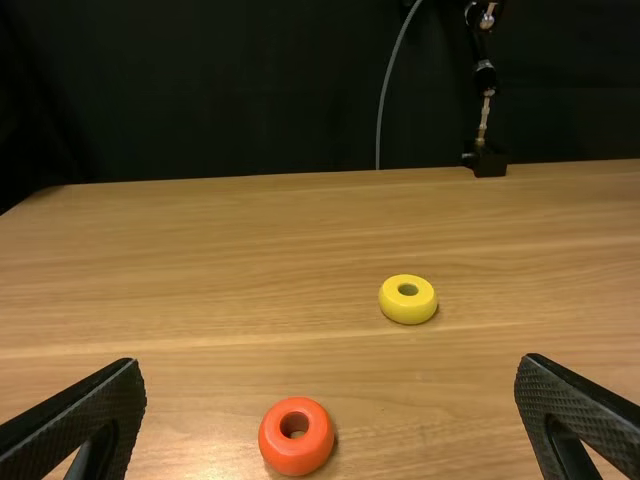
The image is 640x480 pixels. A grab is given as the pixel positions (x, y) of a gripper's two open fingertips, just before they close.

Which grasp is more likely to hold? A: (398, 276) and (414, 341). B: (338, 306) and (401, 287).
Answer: A

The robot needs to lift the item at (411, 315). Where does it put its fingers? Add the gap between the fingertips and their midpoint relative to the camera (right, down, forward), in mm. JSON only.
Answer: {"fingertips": [[365, 300], [449, 311]], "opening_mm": 69, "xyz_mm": [70, 57, 328]}

